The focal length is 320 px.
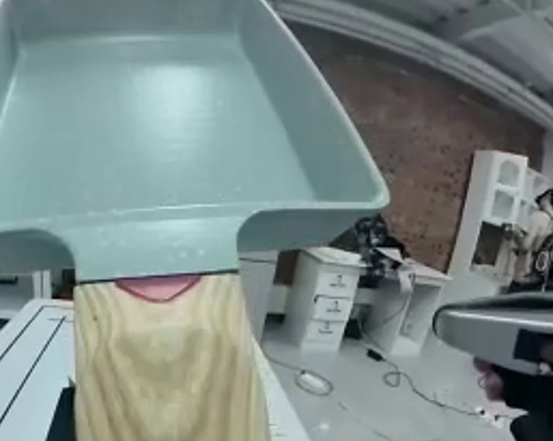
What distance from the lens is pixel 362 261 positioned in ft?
8.15

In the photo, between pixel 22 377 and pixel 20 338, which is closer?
pixel 22 377

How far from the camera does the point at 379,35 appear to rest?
8.348 feet

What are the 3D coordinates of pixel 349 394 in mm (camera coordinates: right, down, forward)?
(527, 1093, 1967)

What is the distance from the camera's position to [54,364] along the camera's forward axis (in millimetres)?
464

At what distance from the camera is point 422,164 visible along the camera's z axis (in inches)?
125.48

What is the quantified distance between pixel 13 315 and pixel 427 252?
3.68 m

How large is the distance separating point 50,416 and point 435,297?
3000 millimetres

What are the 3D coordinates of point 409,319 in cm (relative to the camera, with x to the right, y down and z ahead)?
(124.9, 84.6, 293.6)

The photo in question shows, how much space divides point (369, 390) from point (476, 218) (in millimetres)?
2140

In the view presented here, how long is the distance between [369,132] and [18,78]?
3.05m

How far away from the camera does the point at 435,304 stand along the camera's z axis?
9.100 feet

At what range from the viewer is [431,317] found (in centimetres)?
278.8

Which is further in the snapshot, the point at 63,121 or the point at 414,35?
the point at 414,35

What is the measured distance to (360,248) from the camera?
8.866 feet

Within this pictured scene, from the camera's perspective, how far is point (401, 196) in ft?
10.37

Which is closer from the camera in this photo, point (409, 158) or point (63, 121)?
point (63, 121)
